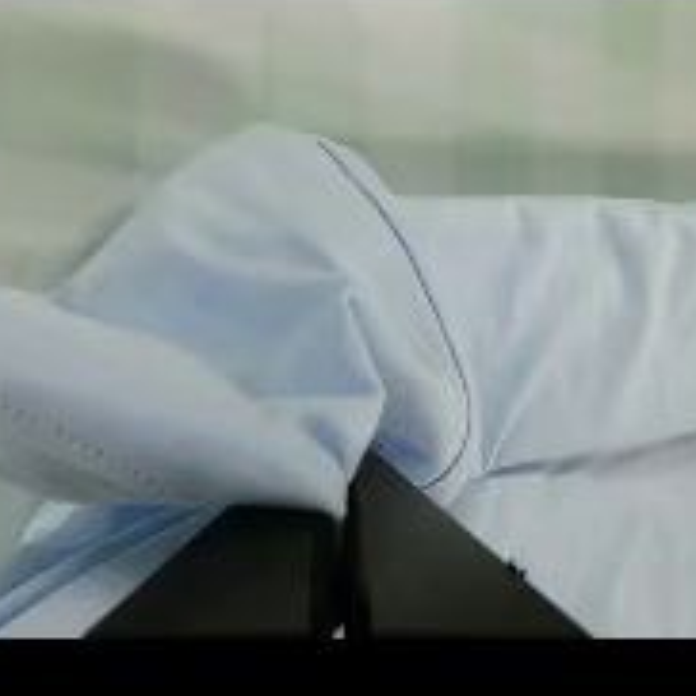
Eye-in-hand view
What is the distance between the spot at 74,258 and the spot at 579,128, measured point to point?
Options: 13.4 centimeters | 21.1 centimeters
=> 21.1 centimeters
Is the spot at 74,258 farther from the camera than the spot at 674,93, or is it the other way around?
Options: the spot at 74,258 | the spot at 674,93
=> the spot at 674,93
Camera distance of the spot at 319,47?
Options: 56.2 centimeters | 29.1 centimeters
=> 29.1 centimeters
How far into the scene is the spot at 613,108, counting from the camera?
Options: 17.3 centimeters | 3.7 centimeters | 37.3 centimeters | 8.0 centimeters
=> 37.3 centimeters
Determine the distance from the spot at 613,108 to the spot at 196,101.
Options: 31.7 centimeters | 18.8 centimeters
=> 18.8 centimeters
